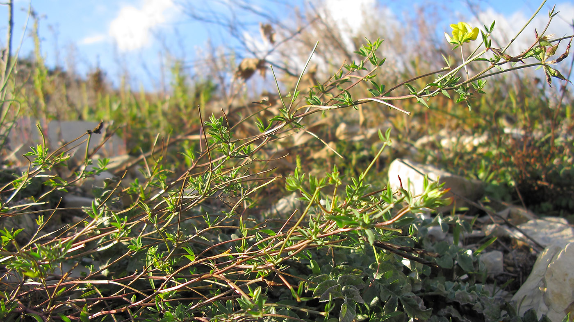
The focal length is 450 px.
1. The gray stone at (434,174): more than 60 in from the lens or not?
nope
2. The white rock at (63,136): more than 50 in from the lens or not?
nope
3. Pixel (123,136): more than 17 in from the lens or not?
yep
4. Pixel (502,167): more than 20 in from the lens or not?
yep
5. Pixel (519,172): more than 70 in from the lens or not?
nope
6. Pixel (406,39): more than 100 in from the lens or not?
nope
